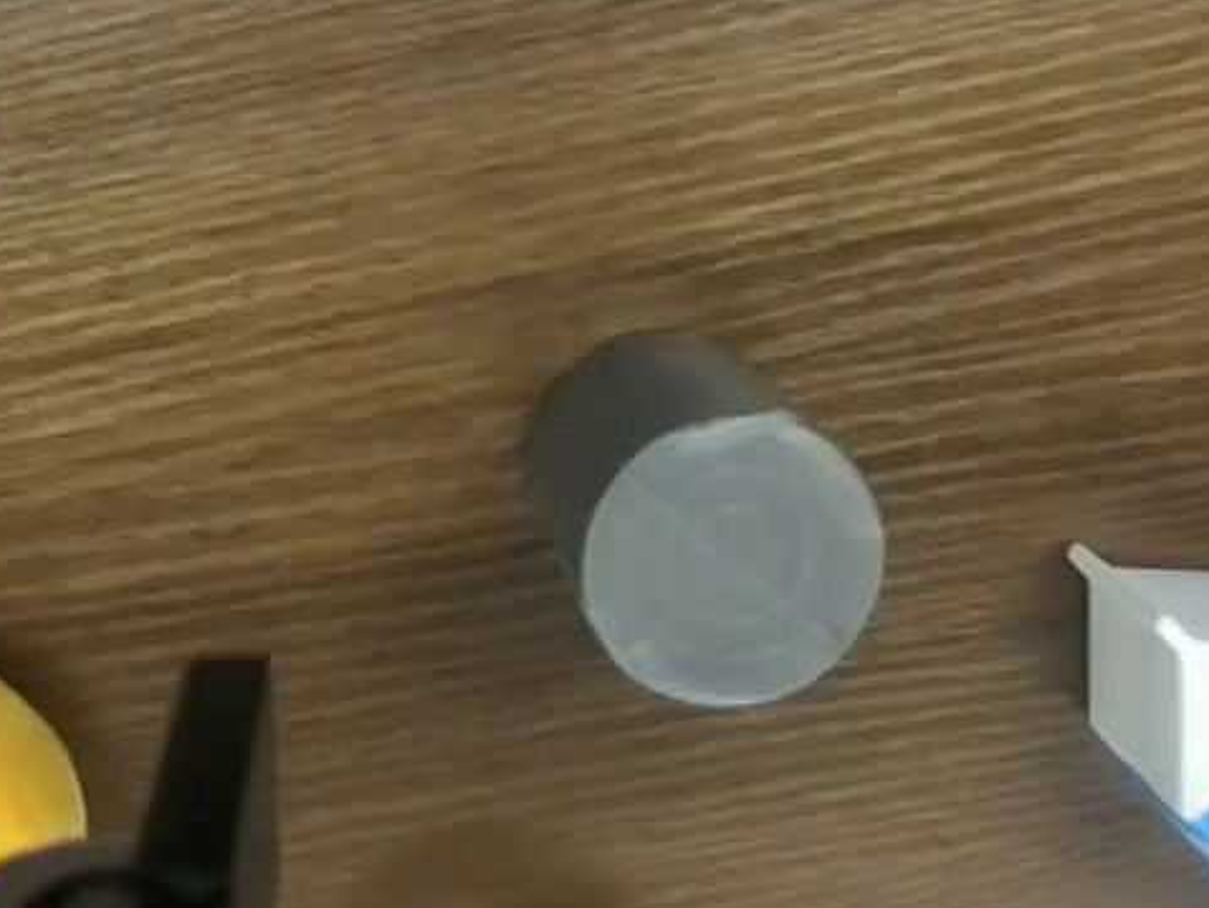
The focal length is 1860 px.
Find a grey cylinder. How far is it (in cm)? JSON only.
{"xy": [706, 509], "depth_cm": 25.3}
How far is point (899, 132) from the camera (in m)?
0.307
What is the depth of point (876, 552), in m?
0.254
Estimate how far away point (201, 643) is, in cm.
32.5
